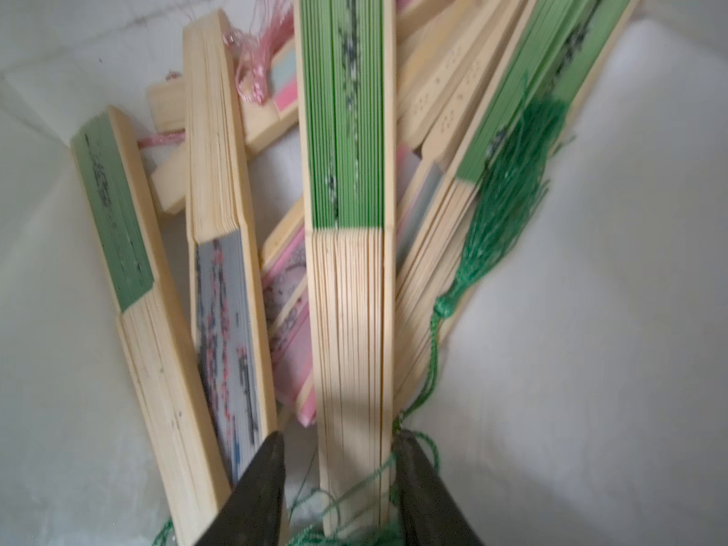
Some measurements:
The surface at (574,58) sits 10 centimeters from the camera.
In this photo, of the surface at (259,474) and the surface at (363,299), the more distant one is the surface at (363,299).
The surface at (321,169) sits 10 centimeters from the camera.
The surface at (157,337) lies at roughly 11 centimeters from the camera.
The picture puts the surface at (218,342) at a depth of 11 centimeters.
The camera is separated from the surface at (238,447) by 11 centimeters.
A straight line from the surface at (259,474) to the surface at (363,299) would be 5 centimeters long.
